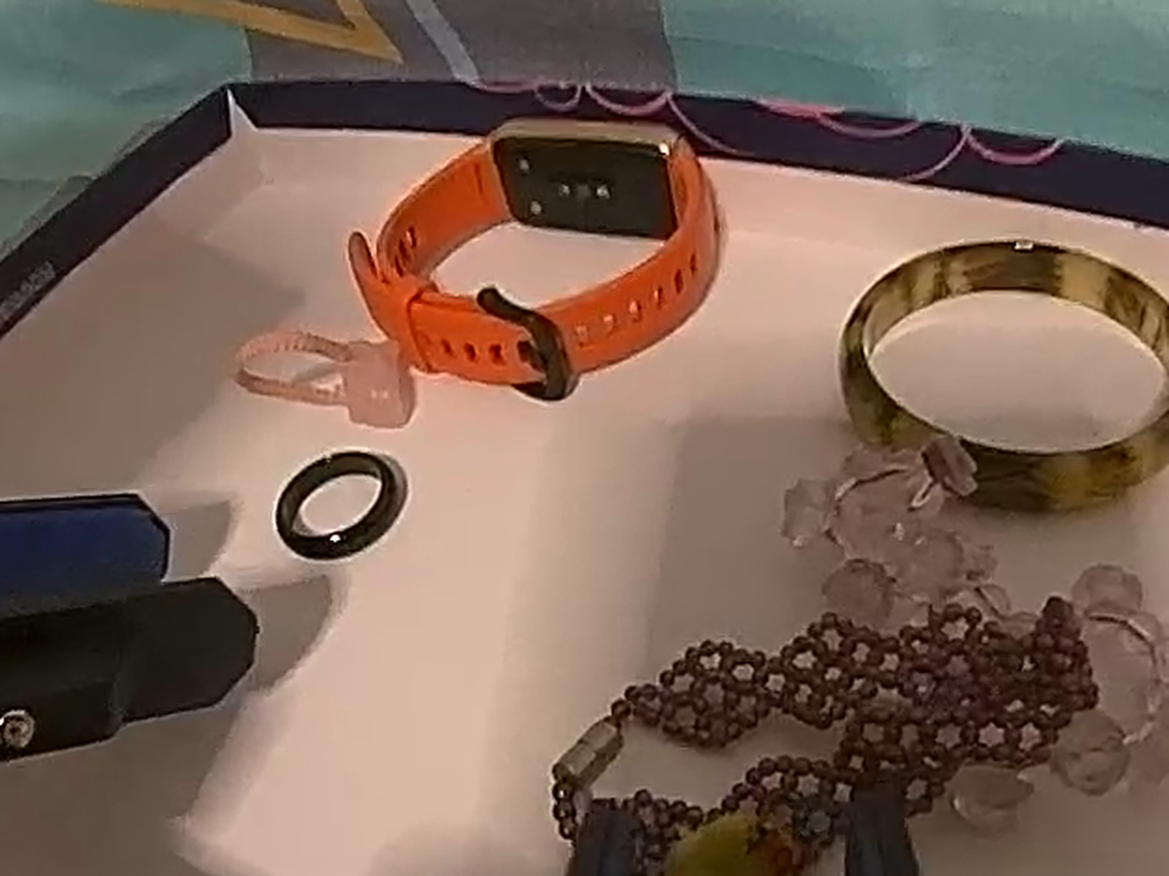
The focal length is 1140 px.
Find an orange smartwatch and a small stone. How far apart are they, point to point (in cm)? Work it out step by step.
Orange smartwatch: pixel (543, 174), depth ≈ 22.4 cm
Small stone: pixel (989, 796), depth ≈ 13.7 cm
Gap across the image ≈ 12.9 cm
Depth gap = 22.4 − 13.7 = 8.7 cm
Straight-line distance = √(gap across the image² + depth gap²) = √(12.9² + 8.7²) = 15.6 cm
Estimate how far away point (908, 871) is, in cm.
10.3
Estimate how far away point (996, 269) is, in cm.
20.4
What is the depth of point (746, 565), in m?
0.170
